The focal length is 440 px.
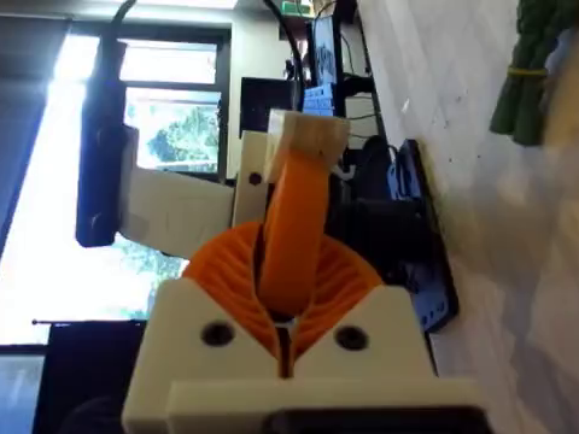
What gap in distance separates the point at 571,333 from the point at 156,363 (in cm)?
25.6

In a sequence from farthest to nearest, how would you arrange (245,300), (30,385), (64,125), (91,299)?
1. (64,125)
2. (91,299)
3. (30,385)
4. (245,300)

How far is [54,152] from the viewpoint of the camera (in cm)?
285.7

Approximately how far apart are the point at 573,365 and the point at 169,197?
0.882ft

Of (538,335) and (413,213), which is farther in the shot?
(413,213)

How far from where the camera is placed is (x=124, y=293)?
8.198ft

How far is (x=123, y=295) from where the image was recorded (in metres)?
2.49

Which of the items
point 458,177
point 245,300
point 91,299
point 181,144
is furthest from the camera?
point 181,144

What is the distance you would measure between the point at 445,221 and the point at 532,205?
0.407ft

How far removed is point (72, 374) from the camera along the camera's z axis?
1.85 meters

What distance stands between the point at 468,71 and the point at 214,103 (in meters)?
3.43

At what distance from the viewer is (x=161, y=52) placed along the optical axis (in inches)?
146.57

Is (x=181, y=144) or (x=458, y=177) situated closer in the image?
(x=458, y=177)

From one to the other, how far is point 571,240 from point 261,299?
0.726ft

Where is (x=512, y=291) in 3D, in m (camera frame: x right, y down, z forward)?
(0.159, 0.053, 0.324)

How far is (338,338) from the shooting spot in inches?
4.78

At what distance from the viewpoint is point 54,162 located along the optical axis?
282.3 cm

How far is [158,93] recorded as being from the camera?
11.756ft

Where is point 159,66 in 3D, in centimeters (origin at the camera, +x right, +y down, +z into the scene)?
(-109.8, -127.1, 366.7)

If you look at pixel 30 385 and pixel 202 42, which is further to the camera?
pixel 202 42

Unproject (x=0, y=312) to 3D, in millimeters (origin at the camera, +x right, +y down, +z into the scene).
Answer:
(-1562, 520, 2323)

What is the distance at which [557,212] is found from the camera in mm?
280

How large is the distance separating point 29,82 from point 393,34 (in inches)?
127.87
